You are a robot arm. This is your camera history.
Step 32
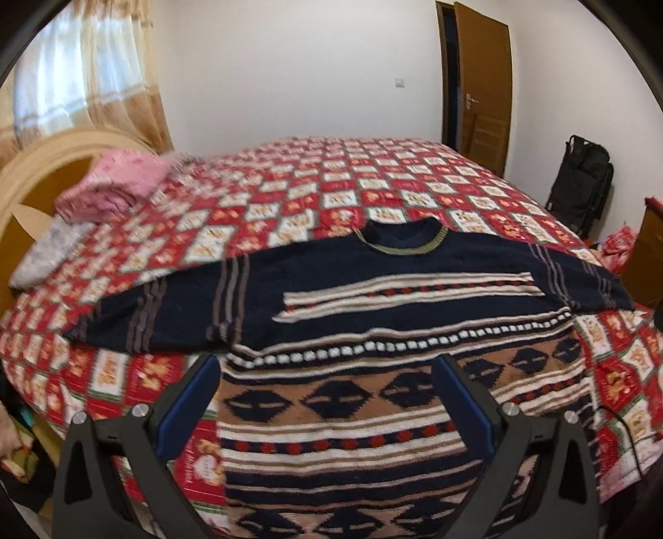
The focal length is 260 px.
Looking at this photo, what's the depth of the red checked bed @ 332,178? 71.2 centimeters
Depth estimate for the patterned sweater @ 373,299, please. 31.5 centimeters
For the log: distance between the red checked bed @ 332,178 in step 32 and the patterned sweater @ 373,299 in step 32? 51.9 centimeters
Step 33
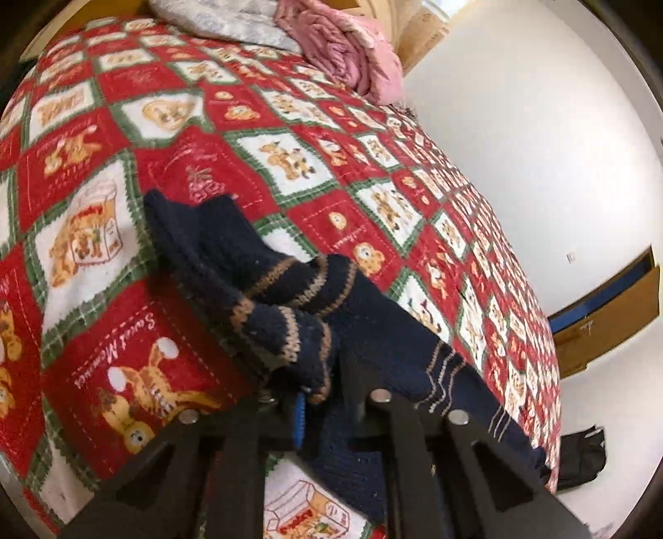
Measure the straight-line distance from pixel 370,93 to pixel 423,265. 63.2 centimeters
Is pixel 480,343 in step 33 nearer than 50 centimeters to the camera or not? Yes
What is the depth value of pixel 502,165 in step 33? 146.9 centimeters
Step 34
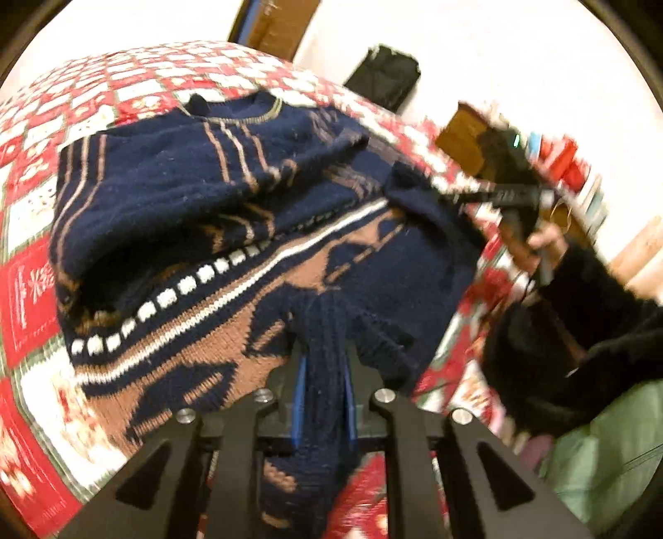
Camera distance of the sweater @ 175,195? 11.4 centimeters
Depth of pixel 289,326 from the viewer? 14.1 centimeters
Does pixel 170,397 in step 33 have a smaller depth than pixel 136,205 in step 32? Yes
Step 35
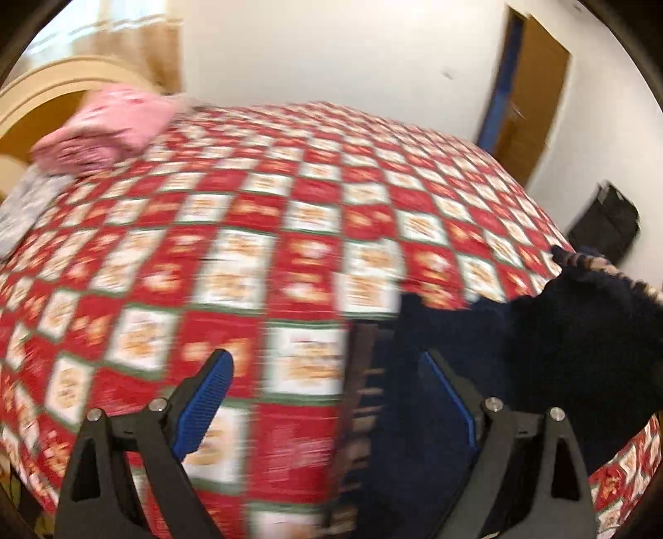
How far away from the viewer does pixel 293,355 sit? 25.6 centimeters
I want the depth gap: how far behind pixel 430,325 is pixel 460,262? 10.8 centimeters
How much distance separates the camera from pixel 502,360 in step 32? 22.6 centimeters
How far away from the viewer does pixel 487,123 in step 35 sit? 164.1 centimeters
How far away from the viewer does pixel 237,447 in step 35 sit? 18.4 centimeters
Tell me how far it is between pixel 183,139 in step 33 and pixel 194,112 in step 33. 4.9 centimeters
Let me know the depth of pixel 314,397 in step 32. 22.4 centimeters
